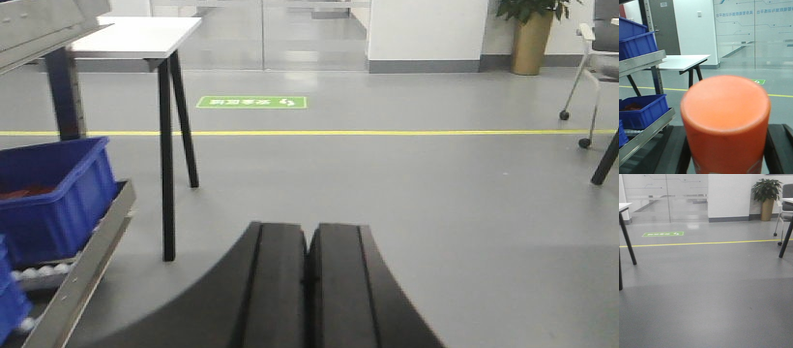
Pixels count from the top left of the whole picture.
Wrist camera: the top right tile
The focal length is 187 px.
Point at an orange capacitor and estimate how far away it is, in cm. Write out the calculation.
Location: (725, 111)
Opposite edges: (685, 129), (767, 129)
Span in pixels = 767 - 685 = 82 px
True span ≈ 3.6 cm
Distance from the camera = focal length × true span / span in pixels = 187 × 3.6 / 82 = 8.2 cm
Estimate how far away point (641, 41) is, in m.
1.28
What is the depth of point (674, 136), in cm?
9.9
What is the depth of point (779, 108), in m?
2.60
